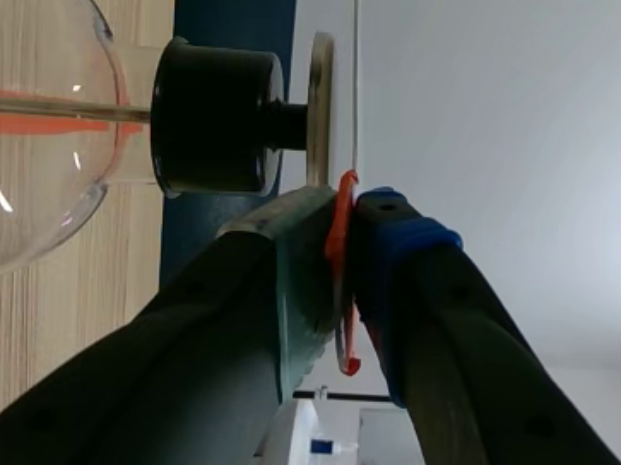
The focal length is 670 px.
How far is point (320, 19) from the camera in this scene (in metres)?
1.167

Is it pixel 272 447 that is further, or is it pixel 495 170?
pixel 272 447

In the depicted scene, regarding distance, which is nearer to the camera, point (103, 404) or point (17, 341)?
point (103, 404)

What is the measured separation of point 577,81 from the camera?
1204mm

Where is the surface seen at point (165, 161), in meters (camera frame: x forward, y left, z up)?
(0.161, 0.033, 0.017)

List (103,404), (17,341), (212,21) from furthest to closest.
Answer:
(212,21), (17,341), (103,404)

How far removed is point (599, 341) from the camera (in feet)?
7.321

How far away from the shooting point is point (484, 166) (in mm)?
1481

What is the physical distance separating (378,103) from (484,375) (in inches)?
51.45

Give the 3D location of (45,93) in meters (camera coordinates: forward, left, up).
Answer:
(0.154, 0.058, 0.031)

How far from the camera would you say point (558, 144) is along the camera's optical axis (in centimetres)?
137.5

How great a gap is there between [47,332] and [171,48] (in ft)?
0.886

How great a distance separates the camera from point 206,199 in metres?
0.606

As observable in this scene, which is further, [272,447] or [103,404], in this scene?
[272,447]

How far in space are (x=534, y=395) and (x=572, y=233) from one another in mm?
1730

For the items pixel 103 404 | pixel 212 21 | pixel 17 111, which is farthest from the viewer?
pixel 212 21

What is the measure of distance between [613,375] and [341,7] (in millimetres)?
2002

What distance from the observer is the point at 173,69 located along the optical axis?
0.159 meters

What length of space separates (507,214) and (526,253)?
21.3 cm

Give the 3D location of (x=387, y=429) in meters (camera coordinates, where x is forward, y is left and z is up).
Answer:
(2.694, -0.311, -0.784)

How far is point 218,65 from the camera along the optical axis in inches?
6.36

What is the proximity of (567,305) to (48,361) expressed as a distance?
6.189 feet

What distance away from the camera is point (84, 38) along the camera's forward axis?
161 mm
